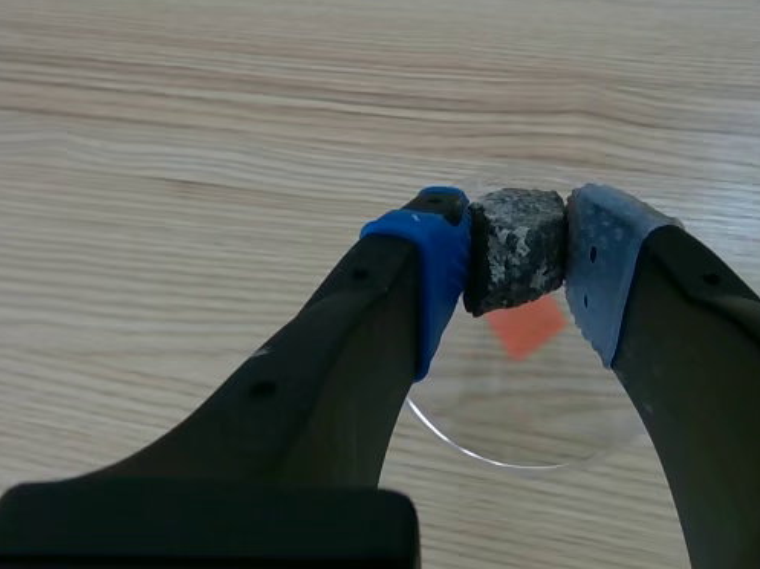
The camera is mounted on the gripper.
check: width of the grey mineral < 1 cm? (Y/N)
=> N
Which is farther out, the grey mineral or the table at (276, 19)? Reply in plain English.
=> I'd go with the table.
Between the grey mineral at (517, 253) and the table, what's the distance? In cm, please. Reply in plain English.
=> 16.2 cm or so.
